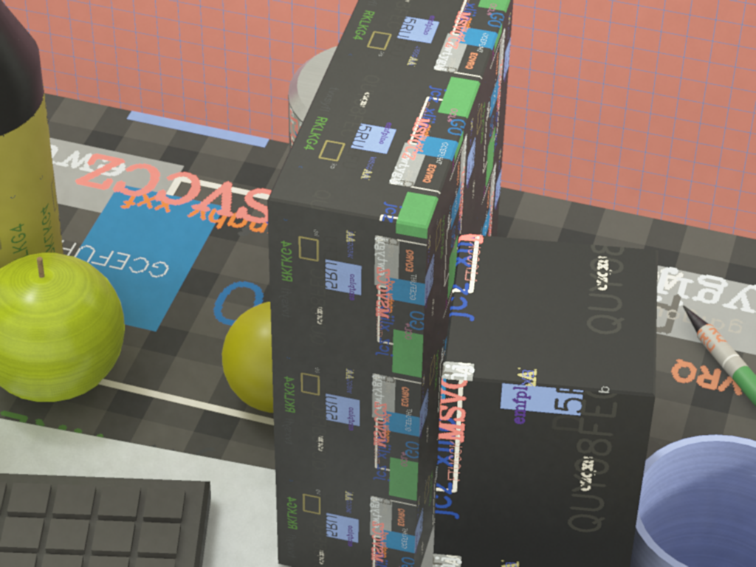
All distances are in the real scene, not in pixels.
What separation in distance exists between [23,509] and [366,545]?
14.6cm

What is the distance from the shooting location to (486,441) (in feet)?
2.300

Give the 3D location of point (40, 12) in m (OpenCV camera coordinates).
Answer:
(-0.212, -0.170, 1.317)

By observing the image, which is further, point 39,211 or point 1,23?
point 39,211

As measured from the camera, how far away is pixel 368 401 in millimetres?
797

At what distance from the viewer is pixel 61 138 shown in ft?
3.558

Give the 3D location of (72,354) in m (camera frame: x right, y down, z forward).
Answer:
(-0.132, 0.031, 0.907)

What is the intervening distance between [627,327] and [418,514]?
17.3 centimetres

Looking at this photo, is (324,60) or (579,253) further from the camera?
(324,60)

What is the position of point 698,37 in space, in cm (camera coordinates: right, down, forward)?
(18.1, -13.9, 118.2)

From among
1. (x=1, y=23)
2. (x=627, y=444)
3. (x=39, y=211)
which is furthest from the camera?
(x=39, y=211)

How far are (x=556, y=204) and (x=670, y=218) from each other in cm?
24.1

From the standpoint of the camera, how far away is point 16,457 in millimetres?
920

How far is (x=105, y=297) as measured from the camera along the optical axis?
36.29 inches

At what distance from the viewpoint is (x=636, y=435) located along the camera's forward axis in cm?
69.1

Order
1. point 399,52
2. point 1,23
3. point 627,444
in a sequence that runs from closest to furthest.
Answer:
1. point 627,444
2. point 399,52
3. point 1,23

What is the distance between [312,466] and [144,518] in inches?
3.49

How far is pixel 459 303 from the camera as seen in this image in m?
0.708

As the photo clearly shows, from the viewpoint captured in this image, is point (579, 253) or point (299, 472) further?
point (299, 472)

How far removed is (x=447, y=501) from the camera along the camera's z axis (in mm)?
724

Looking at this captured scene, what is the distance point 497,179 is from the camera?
0.892m

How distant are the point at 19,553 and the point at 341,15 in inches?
19.29

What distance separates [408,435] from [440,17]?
16.4cm
